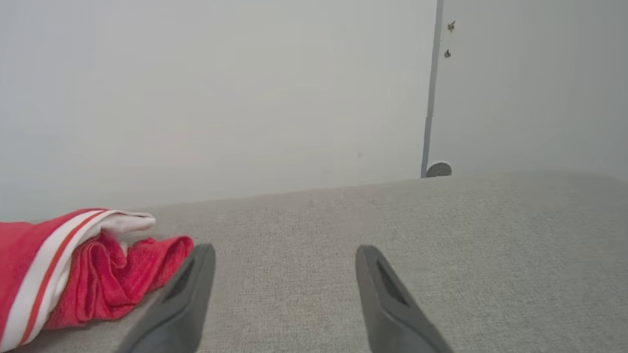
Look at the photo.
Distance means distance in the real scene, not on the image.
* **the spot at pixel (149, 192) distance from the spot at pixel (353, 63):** 37.6 cm
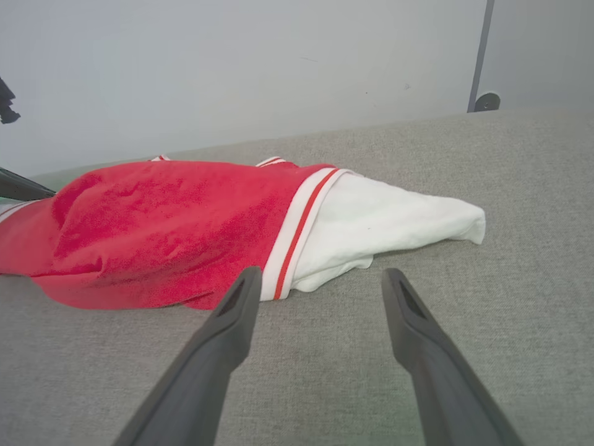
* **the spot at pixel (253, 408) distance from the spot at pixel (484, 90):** 60.1 cm
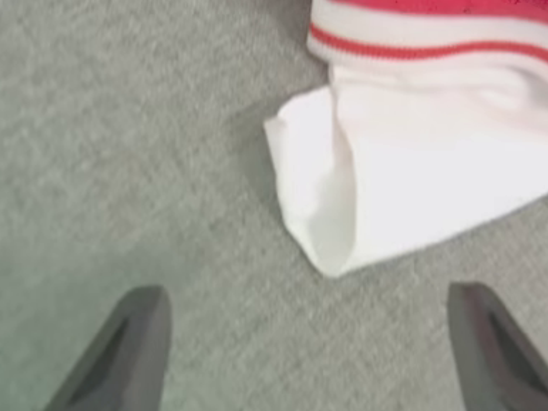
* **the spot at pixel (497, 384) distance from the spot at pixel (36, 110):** 10.3 cm
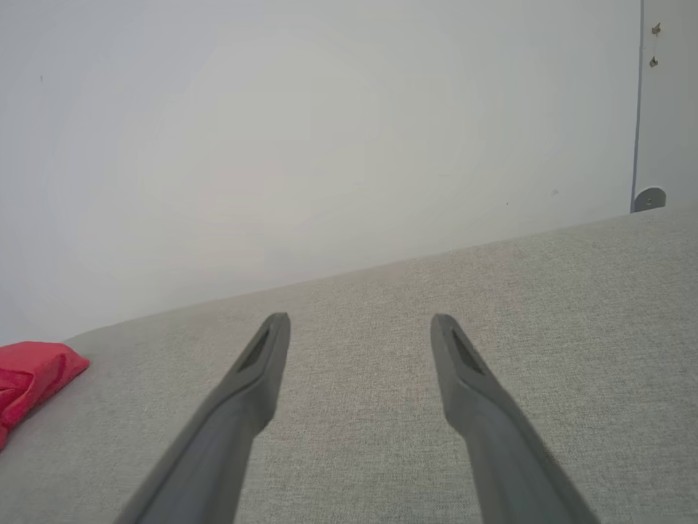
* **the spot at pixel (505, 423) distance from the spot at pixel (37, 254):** 94.0 cm
